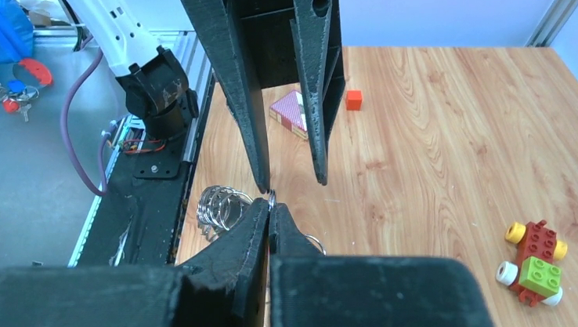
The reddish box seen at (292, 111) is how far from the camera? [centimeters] Depth: 57.7cm.
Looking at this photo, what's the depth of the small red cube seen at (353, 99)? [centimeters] 59.4cm or so.
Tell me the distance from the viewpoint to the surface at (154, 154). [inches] 21.1in from the camera.
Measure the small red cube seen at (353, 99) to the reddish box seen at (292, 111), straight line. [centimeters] Looks like 11.1cm.
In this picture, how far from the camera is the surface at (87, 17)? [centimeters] It's roughly 40.1cm from the lens.
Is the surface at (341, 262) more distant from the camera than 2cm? Yes
